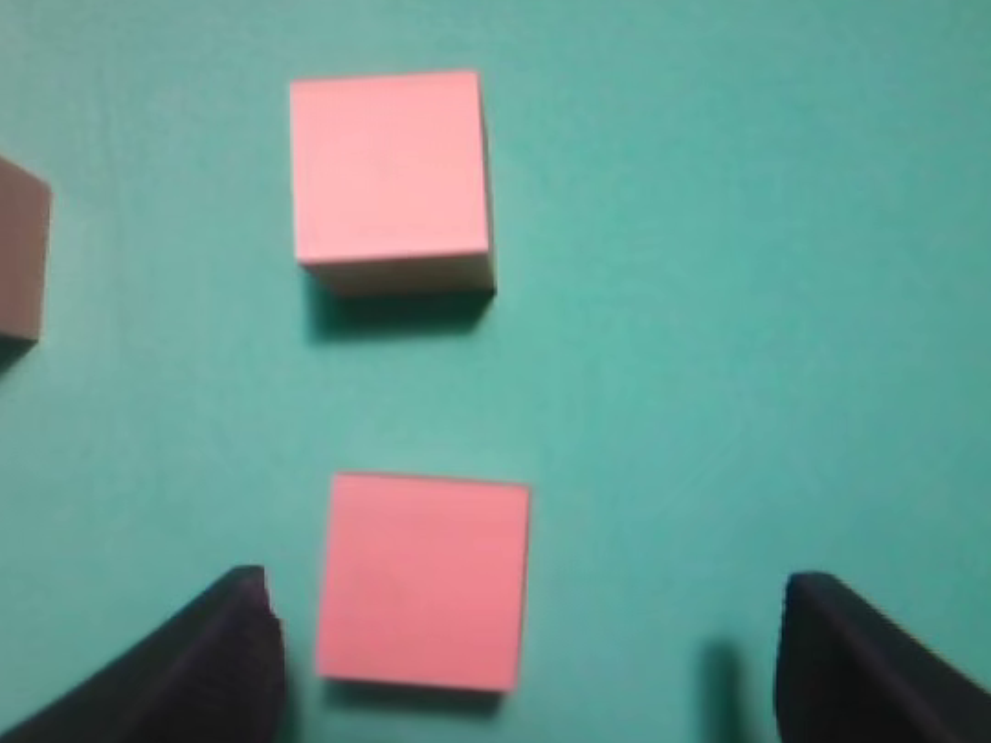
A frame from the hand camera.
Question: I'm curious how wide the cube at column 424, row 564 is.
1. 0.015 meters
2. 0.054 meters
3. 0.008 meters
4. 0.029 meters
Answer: 4. 0.029 meters

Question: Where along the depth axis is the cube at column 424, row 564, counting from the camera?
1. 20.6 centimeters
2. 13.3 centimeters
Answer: 2. 13.3 centimeters

